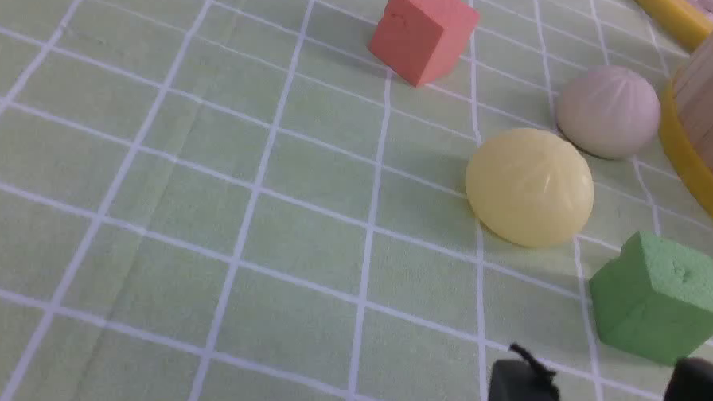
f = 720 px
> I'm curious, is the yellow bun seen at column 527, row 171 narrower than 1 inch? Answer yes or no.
No
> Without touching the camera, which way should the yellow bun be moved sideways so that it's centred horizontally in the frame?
Left
